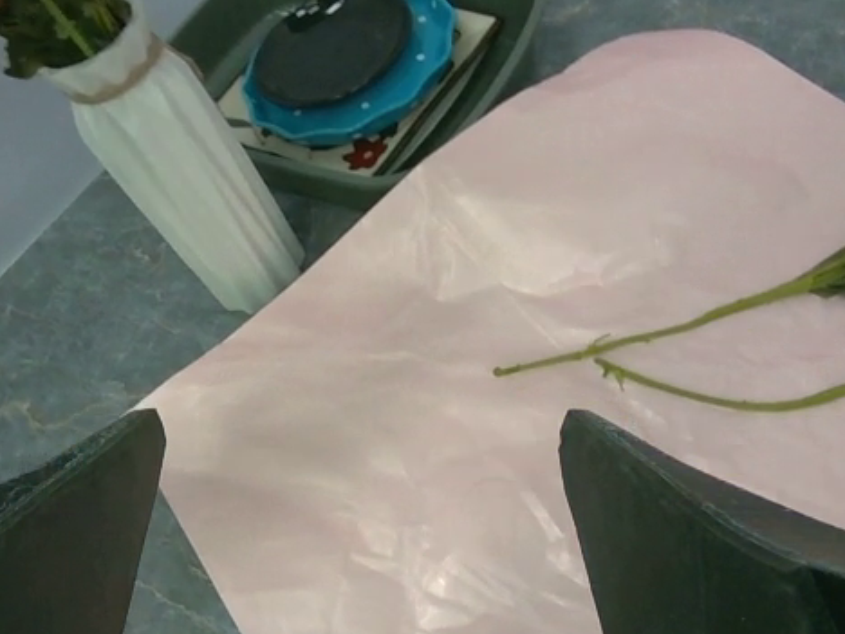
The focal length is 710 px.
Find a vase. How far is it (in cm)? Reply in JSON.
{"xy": [148, 121], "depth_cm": 40.9}
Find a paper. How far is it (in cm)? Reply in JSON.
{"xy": [362, 486], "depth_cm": 46.0}
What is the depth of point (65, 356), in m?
0.606
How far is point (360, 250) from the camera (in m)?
0.513
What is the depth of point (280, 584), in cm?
43.5
